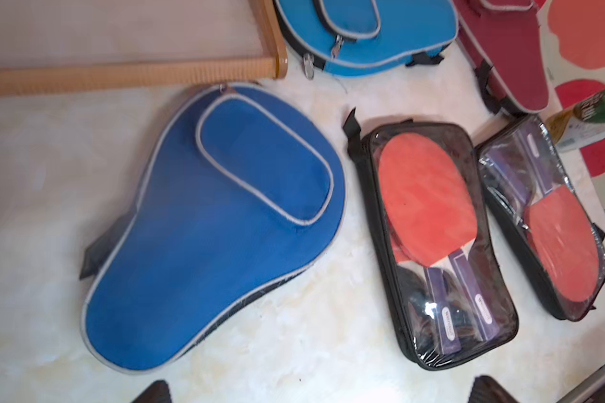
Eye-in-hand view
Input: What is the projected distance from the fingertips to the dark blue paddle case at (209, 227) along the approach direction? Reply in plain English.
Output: The remaining forward travel before the fingers are even with the dark blue paddle case at (209, 227) is 19.0 cm.
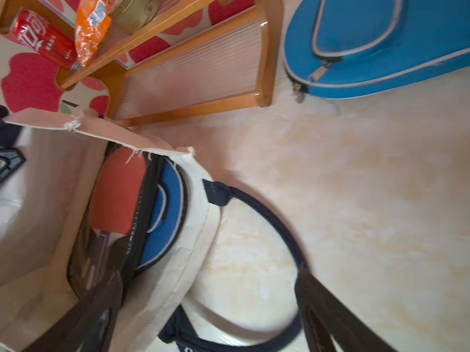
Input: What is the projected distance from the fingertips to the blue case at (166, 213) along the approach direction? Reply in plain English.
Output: The remaining forward travel before the fingers are even with the blue case at (166, 213) is 19.8 cm.
